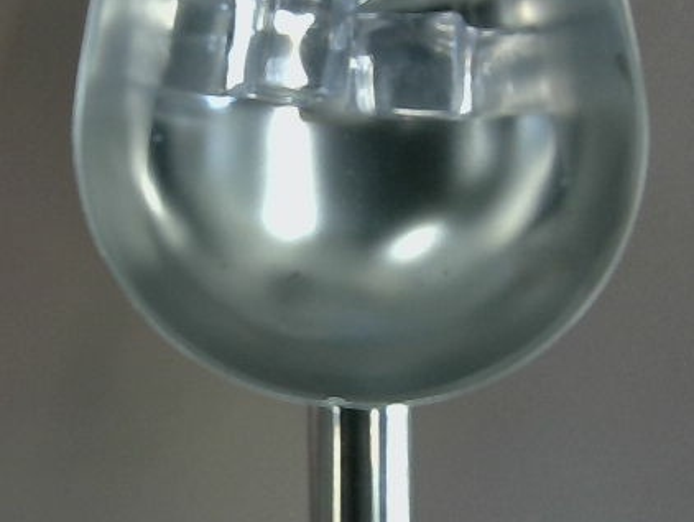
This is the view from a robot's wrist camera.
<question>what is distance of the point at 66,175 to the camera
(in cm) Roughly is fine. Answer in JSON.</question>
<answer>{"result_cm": 30}</answer>
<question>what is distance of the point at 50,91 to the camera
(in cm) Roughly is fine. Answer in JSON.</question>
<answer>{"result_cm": 28}</answer>
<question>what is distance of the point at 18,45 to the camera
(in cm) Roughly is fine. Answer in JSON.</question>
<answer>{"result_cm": 28}</answer>
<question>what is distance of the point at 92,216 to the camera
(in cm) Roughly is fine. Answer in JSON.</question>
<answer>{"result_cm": 14}</answer>
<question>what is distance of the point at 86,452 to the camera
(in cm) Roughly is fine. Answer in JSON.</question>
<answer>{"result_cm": 35}</answer>
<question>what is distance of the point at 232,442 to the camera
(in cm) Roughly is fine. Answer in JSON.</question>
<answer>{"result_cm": 35}</answer>
